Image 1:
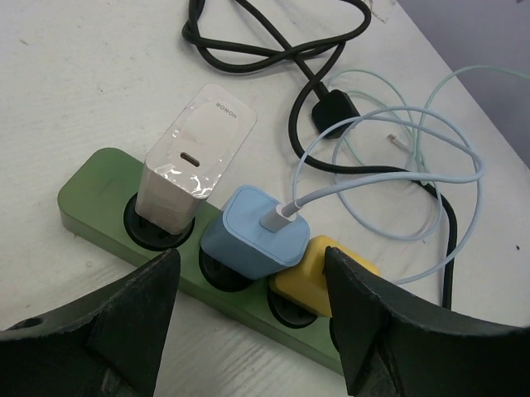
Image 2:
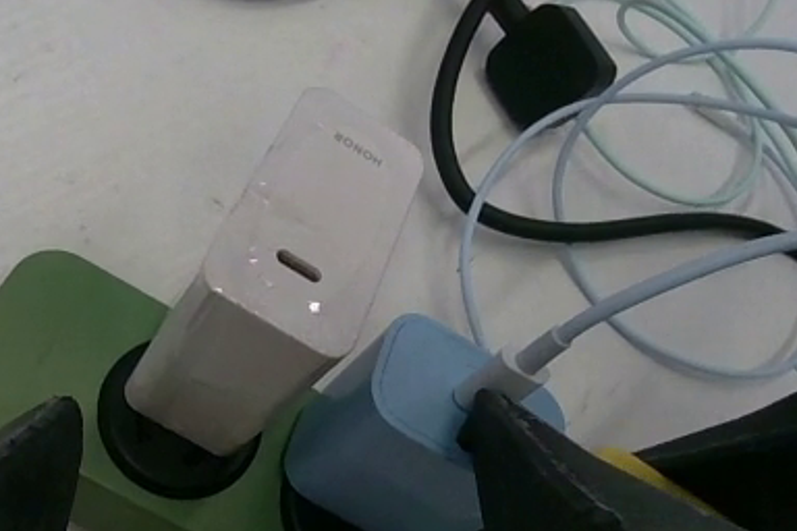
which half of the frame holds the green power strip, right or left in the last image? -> left
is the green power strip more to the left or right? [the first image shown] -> left
